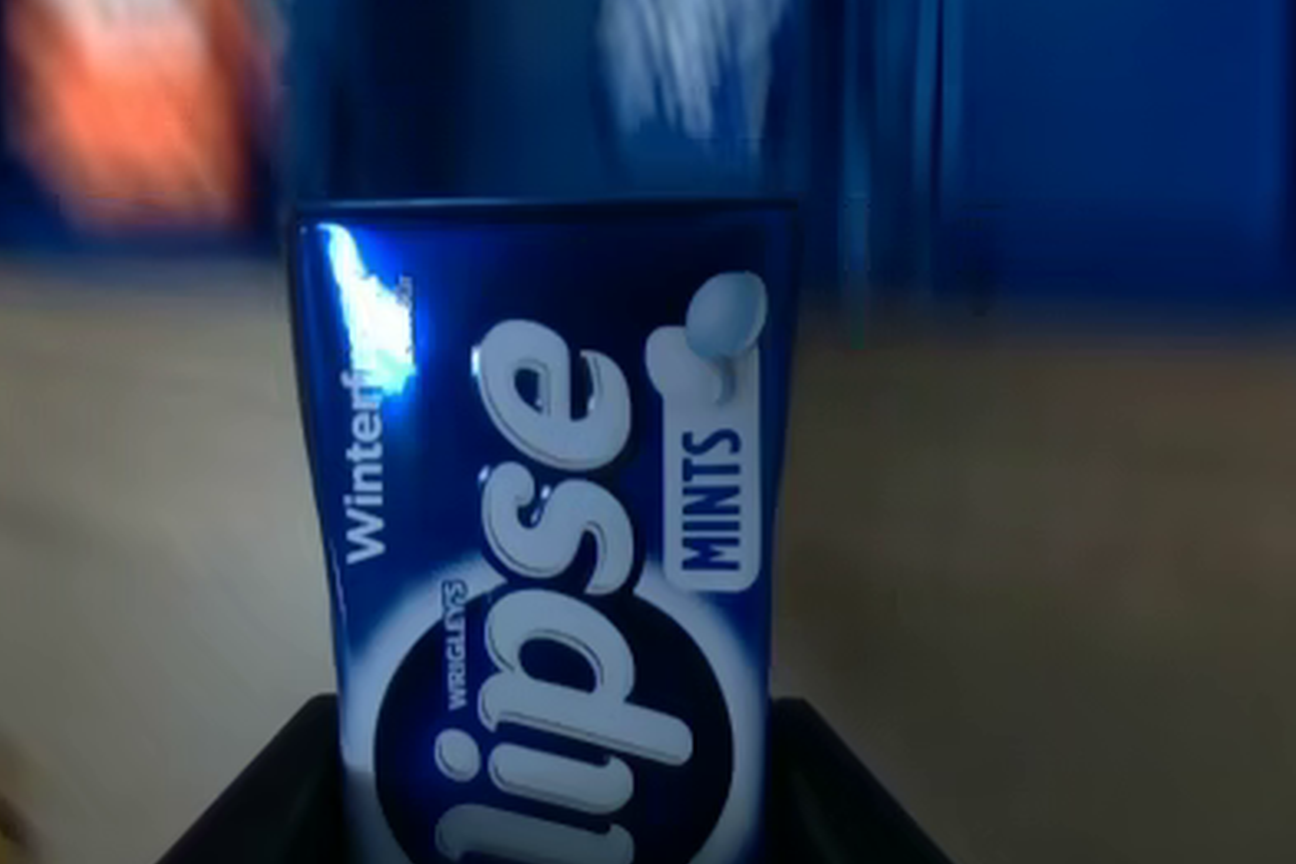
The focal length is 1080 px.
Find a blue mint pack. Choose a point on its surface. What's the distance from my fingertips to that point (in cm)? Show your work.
Where the fingertips would meet: pixel (584, 705), depth ≈ 9.9 cm
Blue mint pack: pixel (539, 344), depth ≈ 7.3 cm
Ahead = object depth - fingertip depth = 7.3 - 9.9 = -2.6 cm
Right of the fingertips ≈ -0.3 cm
Down from the fingertips ≈ -3.2 cm
Distance = sqrt(ahead^2 + right^2 + down^2) = sqrt((-2.6)^2 + (-0.3)^2 + (-3.2)^2) = 4.1 cm
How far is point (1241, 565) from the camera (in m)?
0.23
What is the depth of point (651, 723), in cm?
7.2
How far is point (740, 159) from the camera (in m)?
0.23
